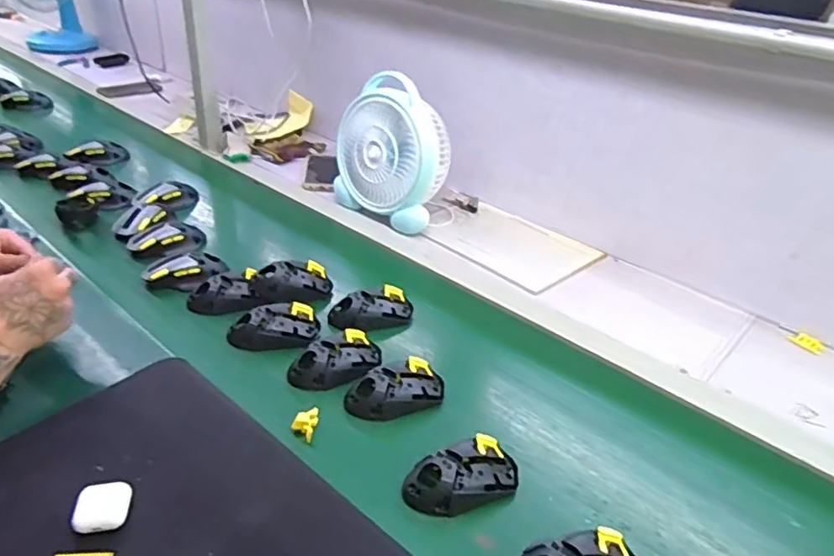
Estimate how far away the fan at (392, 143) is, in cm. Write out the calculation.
Edges: (393, 70), (393, 230)
True size ≈ 28.9 cm
Size in the image = 230 - 70 = 160 px
Focal length ≈ 590 px
Distance from the camera = focal length · true size / size in the image = 590 · 28.9 / 160 = 106.6 cm
